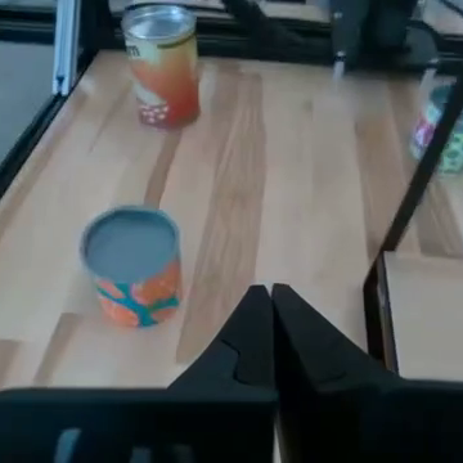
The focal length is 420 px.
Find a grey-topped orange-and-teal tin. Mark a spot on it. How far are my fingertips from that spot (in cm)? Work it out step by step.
Where the fingertips would meet: at (261, 306), depth ≈ 10.9 cm
Grey-topped orange-and-teal tin: at (133, 268), depth ≈ 25.7 cm
Ahead = object depth - fingertip depth = 25.7 - 10.9 = 14.8 cm
Right of the fingertips ≈ -6.5 cm
Down from the fingertips ≈ 0.2 cm
Straight-line distance = √(ahead² + right² + down²) = √(14.8² + (-6.5)² + 0.2²) = 16.2 cm
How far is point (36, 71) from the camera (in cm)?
54.0
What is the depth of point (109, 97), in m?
0.48
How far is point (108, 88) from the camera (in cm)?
49.7
